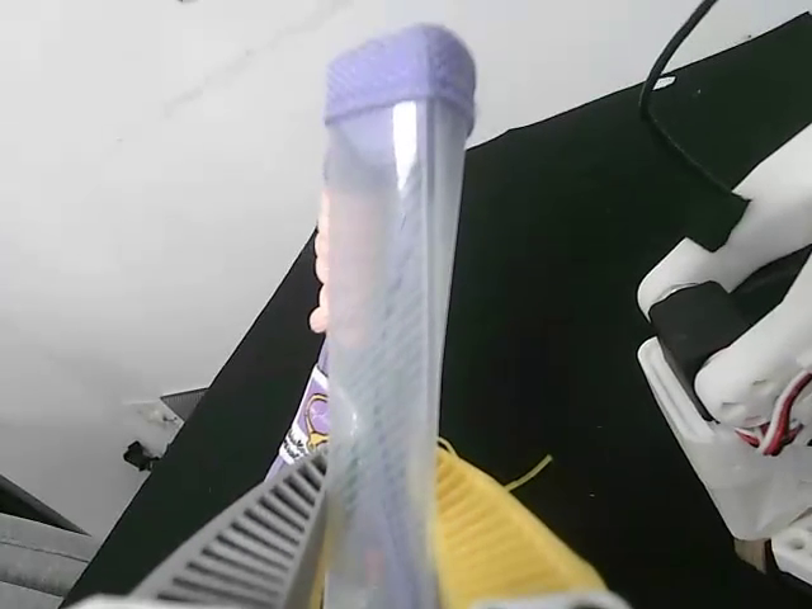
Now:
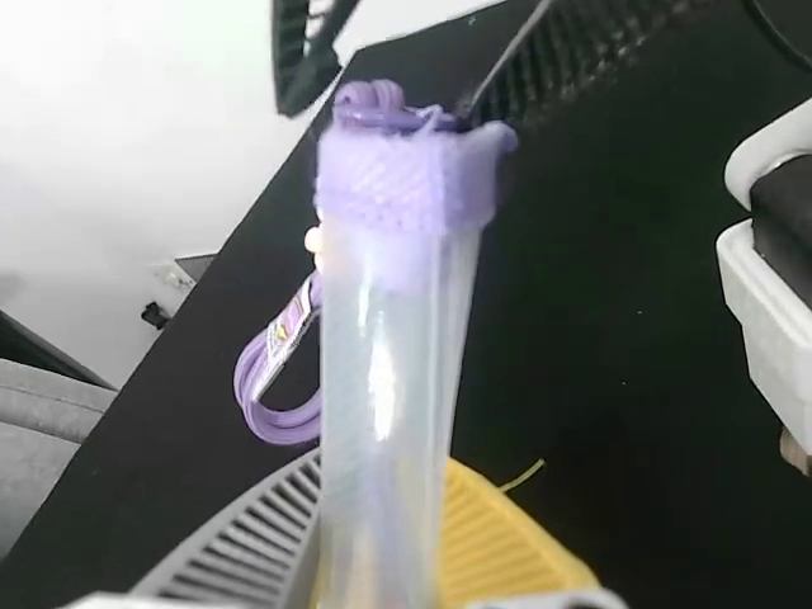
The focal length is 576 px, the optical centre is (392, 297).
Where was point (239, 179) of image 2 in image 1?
[226, 315]
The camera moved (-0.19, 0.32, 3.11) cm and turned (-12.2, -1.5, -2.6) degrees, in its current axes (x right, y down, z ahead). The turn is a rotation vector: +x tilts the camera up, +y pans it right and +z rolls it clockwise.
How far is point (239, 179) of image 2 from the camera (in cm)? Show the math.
Match in image 1: (226, 315)
Lens distortion: small
Without the rotation = (226, 315) rotated by (12.2, 1.5, 2.6) degrees = (242, 184)
Disparity in y = 184 - 179 = 5 px, too small to triangulate
Depth ≈ 134.3 cm
